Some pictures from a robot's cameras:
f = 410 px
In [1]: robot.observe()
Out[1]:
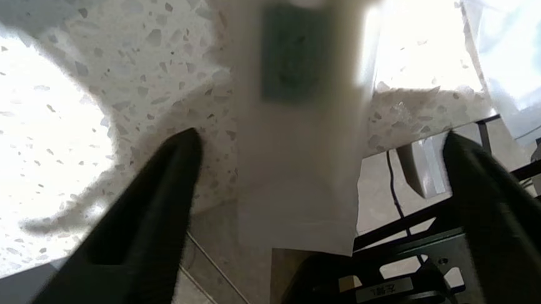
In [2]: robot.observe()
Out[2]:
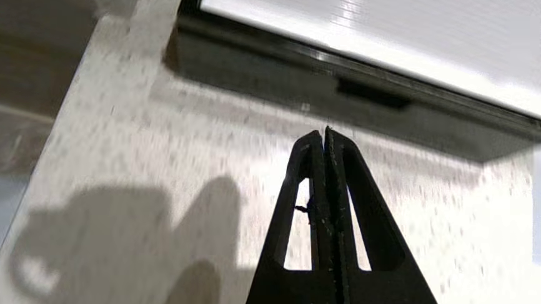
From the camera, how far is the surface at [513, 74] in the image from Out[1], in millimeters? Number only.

102

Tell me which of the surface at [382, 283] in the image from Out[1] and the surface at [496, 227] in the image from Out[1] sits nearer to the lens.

surface at [496, 227] in the image from Out[1]

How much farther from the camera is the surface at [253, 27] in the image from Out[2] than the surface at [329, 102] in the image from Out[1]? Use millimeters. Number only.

75

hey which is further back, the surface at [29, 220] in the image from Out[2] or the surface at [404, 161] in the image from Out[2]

surface at [404, 161] in the image from Out[2]

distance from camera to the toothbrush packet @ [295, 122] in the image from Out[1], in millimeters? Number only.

121

